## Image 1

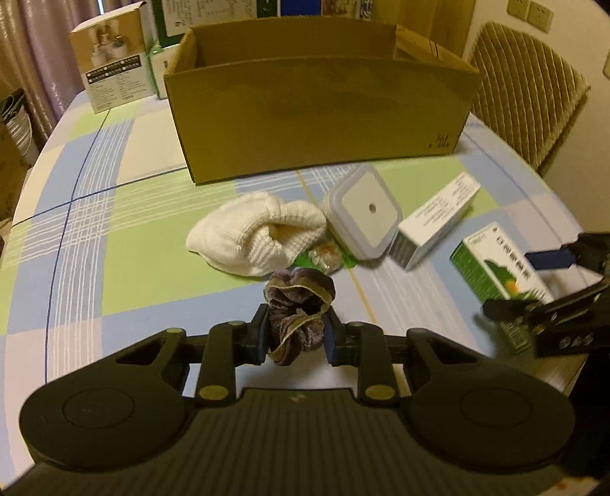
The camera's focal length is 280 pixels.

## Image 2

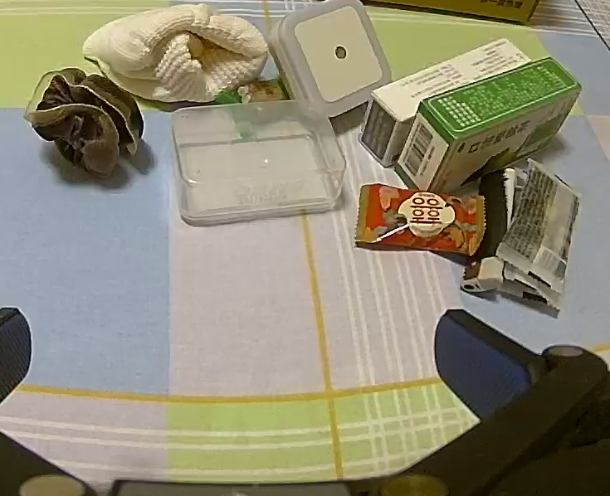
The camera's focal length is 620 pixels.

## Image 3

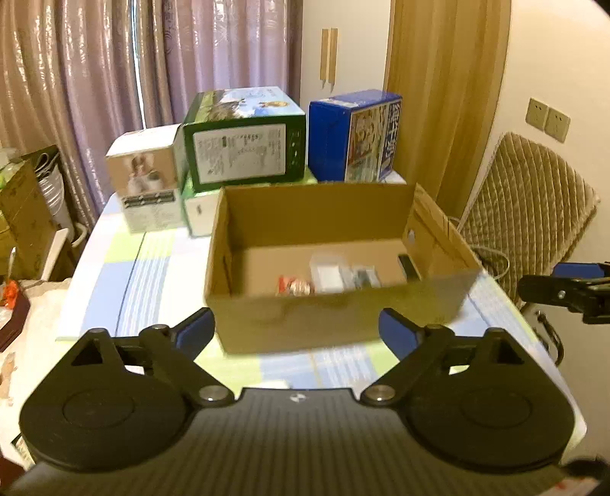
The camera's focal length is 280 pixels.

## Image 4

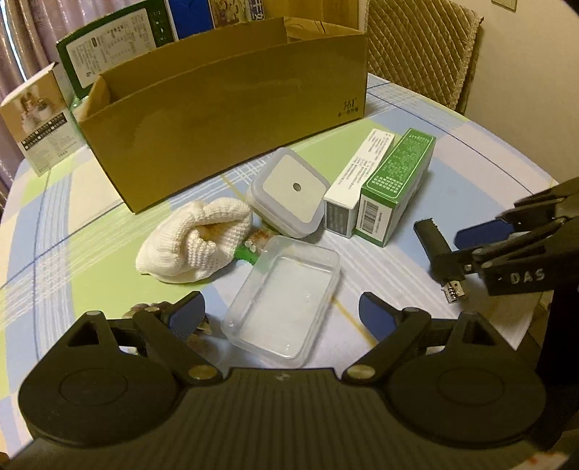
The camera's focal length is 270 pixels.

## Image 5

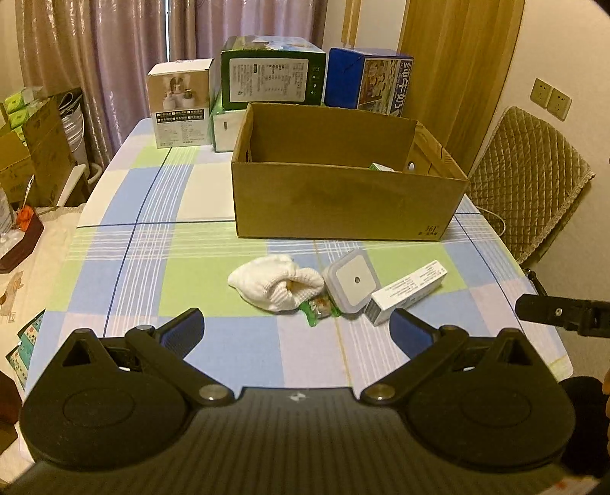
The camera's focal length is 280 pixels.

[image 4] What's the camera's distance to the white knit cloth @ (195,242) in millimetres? About 186 mm.
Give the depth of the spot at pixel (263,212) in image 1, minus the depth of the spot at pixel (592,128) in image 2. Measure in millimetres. -218 mm.
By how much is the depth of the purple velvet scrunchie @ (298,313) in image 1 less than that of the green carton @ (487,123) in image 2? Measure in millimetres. 177 mm.
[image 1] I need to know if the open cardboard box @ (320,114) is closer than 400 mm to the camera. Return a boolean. True
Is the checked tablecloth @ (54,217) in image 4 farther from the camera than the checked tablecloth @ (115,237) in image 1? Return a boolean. True
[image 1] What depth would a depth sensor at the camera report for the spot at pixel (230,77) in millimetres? About 198 mm.
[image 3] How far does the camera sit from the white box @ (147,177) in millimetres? About 450 mm.
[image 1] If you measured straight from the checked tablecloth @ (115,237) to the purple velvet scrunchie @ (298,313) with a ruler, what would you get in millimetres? About 222 mm.
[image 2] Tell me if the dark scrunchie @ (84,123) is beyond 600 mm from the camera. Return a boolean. False
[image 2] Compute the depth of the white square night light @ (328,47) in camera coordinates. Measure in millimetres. About 343 mm.
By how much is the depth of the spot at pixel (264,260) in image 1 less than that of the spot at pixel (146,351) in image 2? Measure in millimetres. 69 mm.
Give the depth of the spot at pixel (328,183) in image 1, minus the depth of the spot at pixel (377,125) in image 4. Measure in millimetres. -48 mm.
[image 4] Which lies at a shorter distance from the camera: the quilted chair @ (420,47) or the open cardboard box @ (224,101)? The open cardboard box.
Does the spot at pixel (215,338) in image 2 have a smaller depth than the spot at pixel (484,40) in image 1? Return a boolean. True
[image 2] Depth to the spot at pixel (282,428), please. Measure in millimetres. About 265 mm.
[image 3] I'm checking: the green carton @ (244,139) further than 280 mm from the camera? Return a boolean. True
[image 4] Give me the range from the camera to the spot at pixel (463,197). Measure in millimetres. About 249 mm.
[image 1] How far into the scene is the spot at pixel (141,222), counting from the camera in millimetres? About 256 mm.
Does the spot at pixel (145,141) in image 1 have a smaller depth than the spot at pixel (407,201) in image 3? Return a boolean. True
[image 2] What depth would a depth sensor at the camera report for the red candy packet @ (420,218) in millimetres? About 317 mm.
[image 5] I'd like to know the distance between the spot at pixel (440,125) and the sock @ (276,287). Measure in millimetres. About 899 mm.
